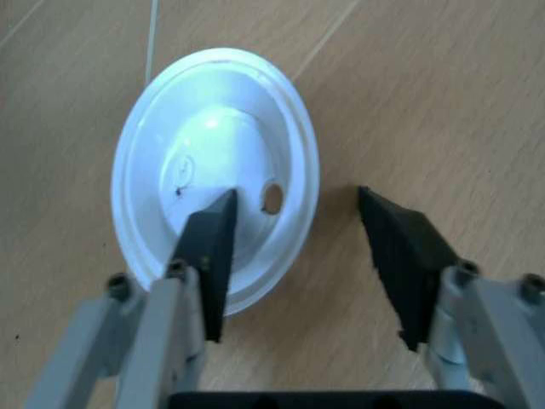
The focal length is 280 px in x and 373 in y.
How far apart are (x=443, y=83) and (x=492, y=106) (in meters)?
0.023

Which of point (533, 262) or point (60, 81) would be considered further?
point (60, 81)

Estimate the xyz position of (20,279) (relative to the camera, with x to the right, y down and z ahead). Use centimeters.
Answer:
(-12.8, 2.7, 13.8)

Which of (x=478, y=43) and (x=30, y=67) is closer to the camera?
(x=478, y=43)

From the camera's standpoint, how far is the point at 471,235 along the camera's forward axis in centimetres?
11.9

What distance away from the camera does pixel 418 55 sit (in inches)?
5.14

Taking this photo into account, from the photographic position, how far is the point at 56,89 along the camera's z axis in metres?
0.161

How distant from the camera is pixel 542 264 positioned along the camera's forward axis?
0.112 m

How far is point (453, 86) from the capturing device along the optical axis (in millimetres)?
127

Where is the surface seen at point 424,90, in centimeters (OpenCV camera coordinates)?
(7.3, -4.2, 12.9)

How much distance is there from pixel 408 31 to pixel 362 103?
0.035 m

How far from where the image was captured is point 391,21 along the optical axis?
5.27 inches

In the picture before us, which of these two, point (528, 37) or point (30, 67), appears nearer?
point (528, 37)

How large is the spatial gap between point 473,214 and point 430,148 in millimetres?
28

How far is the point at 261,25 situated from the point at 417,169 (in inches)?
3.74

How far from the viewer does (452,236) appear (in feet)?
0.394

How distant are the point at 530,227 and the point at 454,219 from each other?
0.029 meters

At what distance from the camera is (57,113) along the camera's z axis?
158 mm

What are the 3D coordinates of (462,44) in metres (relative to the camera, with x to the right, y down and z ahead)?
(0.091, -0.058, 0.128)

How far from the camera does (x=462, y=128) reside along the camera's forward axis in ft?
0.408
